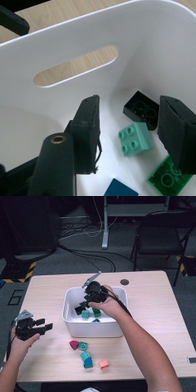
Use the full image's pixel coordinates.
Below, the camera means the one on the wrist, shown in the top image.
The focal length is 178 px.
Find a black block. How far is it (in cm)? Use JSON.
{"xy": [141, 108], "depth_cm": 22.3}
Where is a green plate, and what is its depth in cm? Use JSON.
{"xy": [166, 176], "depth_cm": 18.6}
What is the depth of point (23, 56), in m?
0.130
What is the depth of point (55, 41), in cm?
13.0
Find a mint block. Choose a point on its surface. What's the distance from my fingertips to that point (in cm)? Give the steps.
Where the fingertips would meet: at (127, 111), depth ≈ 11.2 cm
Mint block: at (135, 138), depth ≈ 19.5 cm
Forward = object depth - fingertip depth = 19.5 - 11.2 = 8.3 cm
Right of the fingertips ≈ 1.6 cm
Down from the fingertips ≈ 3.6 cm
Distance = √(forward² + right² + down²) = √(8.3² + 1.6² + 3.6²) = 9.2 cm
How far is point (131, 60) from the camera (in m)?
0.187
